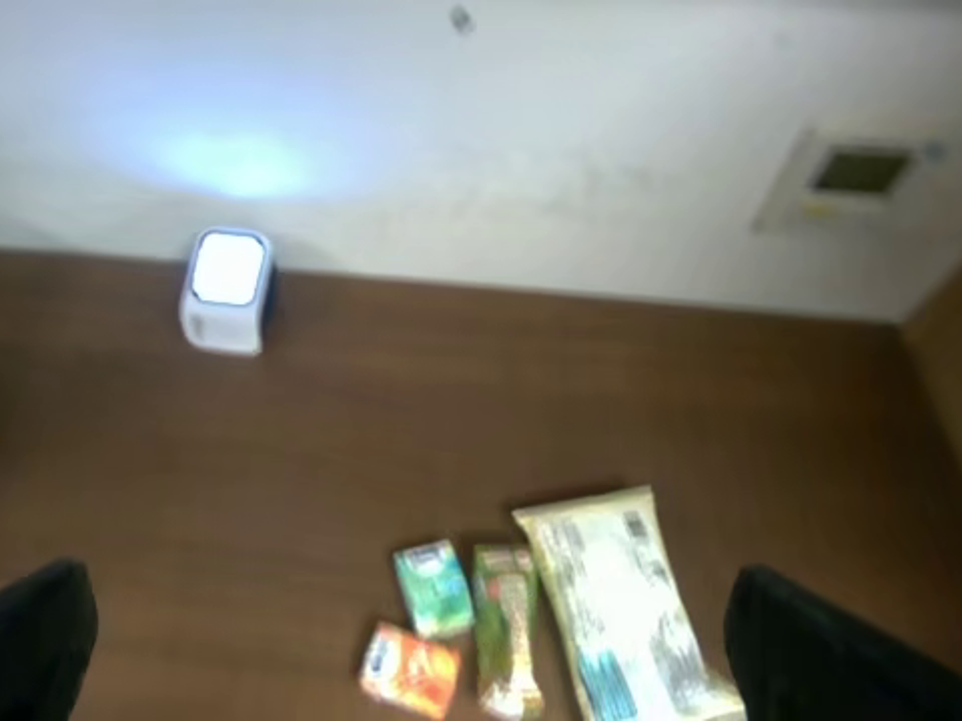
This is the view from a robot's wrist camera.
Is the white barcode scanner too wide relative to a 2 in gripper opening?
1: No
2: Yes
2
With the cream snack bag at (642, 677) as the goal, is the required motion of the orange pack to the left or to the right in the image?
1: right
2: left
1
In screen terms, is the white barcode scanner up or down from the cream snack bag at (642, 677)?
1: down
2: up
2
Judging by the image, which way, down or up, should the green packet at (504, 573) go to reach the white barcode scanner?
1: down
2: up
2
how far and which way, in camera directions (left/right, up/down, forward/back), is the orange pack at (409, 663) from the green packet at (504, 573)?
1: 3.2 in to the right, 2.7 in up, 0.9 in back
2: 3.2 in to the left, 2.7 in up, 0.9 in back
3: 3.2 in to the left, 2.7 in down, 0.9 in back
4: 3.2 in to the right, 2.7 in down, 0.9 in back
3
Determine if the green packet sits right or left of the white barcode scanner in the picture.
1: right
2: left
1
